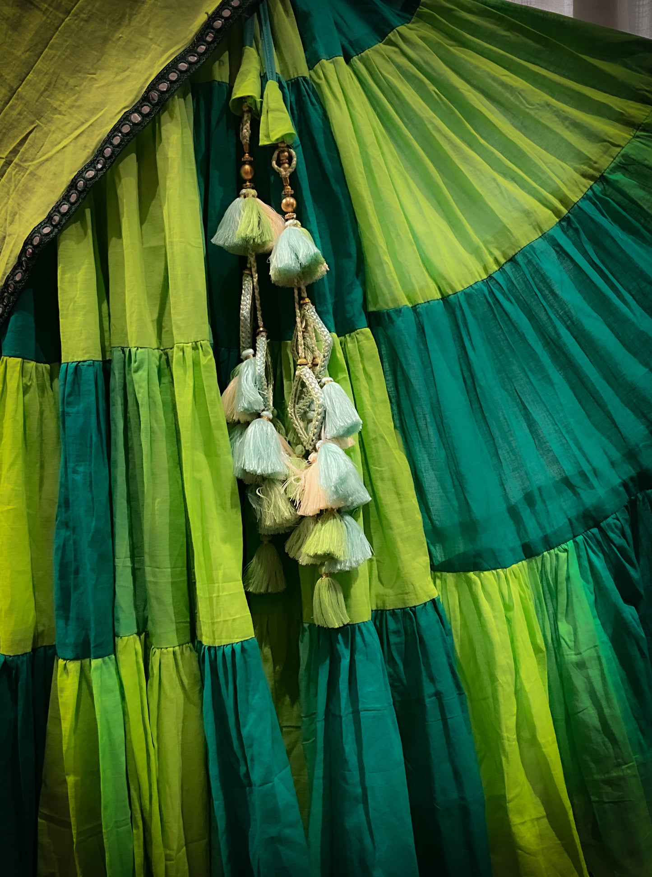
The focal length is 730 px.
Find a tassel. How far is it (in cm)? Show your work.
Position in the image: (248, 225)
Edges: (217, 245), (275, 210)
Apparent span = sqrt((275 - 217)**2 + (245 - 210)**2) = 68 px
Real span ~ 5.6 cm
Depth = focal length * real span / apparent span = 730 * 5.6 / 68 = 60.1 cm
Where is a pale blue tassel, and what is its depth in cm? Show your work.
Position in the image: (339, 478)
Edges: (321, 443), (355, 507)
Apparent span = sqrt((355 - 321)**2 + (507 - 443)**2) = 72 px
Real span ~ 5.7 cm
Depth = focal length * real span / apparent span = 730 * 5.7 / 72 = 57.8 cm
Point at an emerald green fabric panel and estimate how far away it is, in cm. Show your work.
Position in the image: (147, 500)
Edges: (137, 347), (155, 645)
Apparent span = sqrt((155 - 137)**2 + (645 - 347)**2) = 299 px
Real span ~ 24.9 cm
Depth = focal length * real span / apparent span = 730 * 24.9 / 299 = 60.8 cm
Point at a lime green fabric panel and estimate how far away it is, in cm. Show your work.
Position in the image: (210, 497)
Edges: (192, 345), (226, 642)
Apparent span = sqrt((226 - 192)**2 + (642 - 345)**2) = 299 px
Real span ~ 24.4 cm
Depth = focal length * real span / apparent span = 730 * 24.4 / 299 = 59.6 cm
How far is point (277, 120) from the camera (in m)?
0.60
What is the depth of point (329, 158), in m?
0.66
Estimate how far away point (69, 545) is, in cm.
59.5
